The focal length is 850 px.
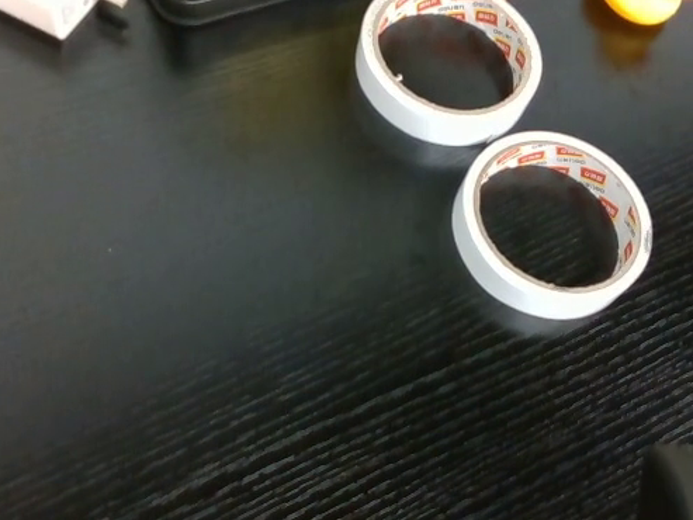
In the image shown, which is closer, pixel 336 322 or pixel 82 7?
pixel 336 322

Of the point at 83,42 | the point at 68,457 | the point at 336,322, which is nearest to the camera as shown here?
the point at 68,457

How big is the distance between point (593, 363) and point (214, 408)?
0.171m

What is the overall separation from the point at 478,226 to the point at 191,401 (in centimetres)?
14.8

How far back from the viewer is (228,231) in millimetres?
385

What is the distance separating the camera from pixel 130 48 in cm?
42.6

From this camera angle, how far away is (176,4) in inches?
16.97

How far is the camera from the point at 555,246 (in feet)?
1.339

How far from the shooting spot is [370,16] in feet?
1.435

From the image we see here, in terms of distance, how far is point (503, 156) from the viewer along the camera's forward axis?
41.2 centimetres

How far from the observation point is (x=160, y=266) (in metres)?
0.371

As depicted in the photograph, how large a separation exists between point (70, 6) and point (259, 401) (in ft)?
0.703

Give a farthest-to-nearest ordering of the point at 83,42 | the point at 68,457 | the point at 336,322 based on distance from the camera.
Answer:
1. the point at 83,42
2. the point at 336,322
3. the point at 68,457

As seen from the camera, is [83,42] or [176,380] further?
[83,42]

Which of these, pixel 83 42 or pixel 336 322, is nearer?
pixel 336 322

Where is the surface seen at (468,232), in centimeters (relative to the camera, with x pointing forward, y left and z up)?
(38.3, -5.5, 1.2)

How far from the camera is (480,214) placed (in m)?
0.410

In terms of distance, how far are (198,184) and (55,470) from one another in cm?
14.1

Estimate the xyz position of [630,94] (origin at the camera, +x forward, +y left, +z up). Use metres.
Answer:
(0.466, -0.155, 0.090)

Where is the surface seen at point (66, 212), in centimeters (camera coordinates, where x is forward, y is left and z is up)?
(37.7, 12.1, 2.0)

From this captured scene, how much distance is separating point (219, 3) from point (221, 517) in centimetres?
25.4

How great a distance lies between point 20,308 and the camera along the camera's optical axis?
1.154 feet
